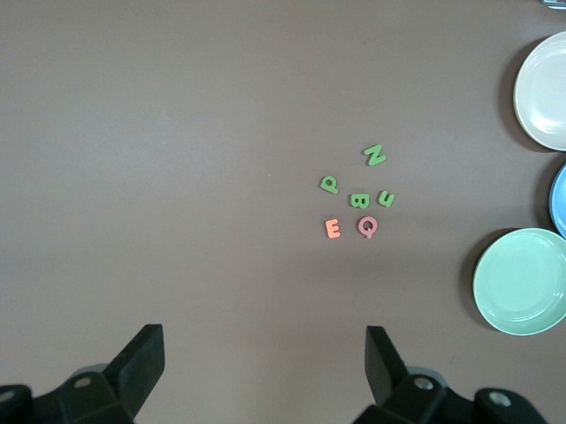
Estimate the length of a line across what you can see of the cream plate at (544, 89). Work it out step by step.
Real span ≈ 16.6 cm
Edges: (539, 43), (539, 144)
Span in the image = 144 − 43 = 101 px
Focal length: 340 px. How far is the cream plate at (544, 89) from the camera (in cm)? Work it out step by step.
Distance from the camera = focal length × real span ÷ span in the image = 340 × 16.6 ÷ 101 = 55.9 cm
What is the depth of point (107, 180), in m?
0.585
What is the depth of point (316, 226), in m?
0.610
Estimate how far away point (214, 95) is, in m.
0.578
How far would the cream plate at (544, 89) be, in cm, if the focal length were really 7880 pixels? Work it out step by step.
Distance from the camera = focal length × real span ÷ span in the image = 7880 × 16.6 ÷ 101 = 1295.1 cm
